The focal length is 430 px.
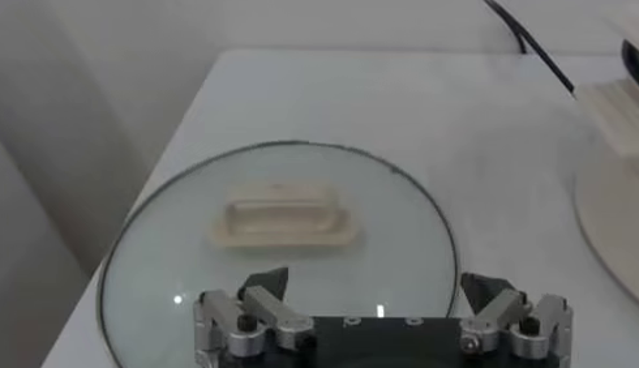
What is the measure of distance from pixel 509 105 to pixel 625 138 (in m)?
0.273

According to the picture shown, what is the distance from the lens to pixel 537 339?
138 mm

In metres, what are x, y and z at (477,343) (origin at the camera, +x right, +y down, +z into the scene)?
(0.053, 0.053, 0.140)

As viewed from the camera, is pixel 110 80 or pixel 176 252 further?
pixel 110 80

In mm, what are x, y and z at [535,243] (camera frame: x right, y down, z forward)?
(189, 52, 362)

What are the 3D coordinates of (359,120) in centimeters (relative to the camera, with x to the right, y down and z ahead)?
(4.8, -7.5, 50.5)

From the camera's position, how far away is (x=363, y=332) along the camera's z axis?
0.153 metres

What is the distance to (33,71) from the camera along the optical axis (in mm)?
690

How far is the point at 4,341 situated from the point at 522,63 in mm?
846

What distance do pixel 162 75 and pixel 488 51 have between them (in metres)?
0.501

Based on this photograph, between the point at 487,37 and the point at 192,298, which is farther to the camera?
the point at 487,37

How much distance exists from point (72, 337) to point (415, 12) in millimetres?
541

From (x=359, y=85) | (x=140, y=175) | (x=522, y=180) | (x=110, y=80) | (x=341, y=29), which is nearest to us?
(x=522, y=180)

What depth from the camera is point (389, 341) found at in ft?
0.482

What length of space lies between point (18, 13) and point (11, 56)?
0.079m

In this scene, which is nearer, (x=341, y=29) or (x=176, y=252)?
(x=176, y=252)

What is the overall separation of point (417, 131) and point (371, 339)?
1.212 ft

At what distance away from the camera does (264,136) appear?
1.595 ft

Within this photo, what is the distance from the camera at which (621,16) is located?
24.8 centimetres

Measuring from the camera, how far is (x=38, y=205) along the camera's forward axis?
0.699 m

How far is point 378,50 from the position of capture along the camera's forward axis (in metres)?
0.632

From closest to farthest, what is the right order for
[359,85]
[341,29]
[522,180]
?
[522,180] → [359,85] → [341,29]

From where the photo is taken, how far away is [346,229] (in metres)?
0.339
